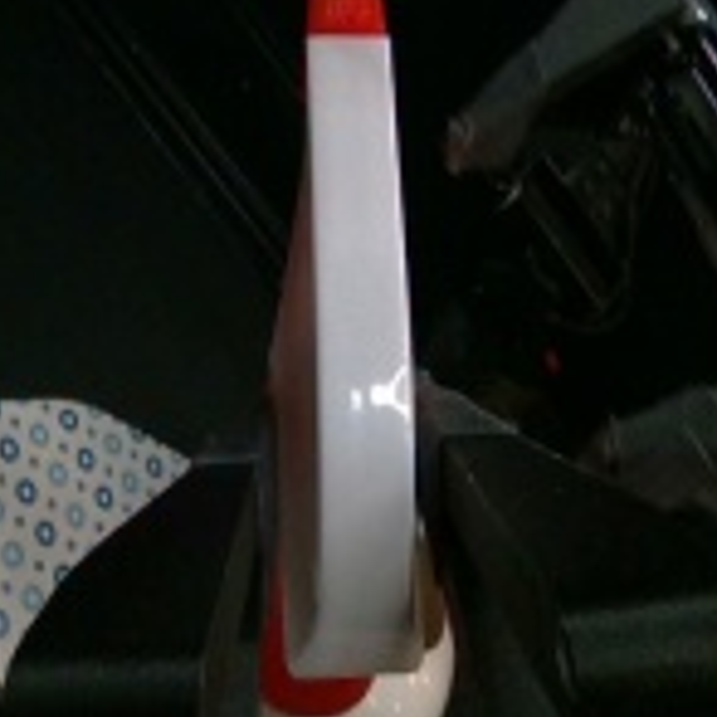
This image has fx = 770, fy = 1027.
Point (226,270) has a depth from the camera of 0.510 m.
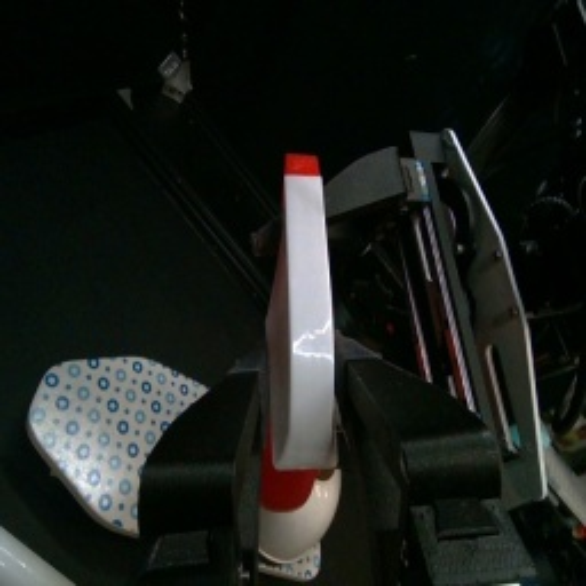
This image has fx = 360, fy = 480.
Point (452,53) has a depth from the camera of 0.510 m.
